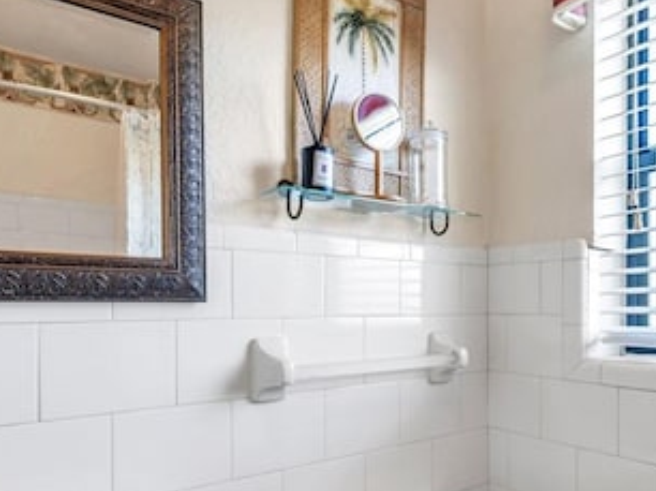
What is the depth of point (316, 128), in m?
1.130
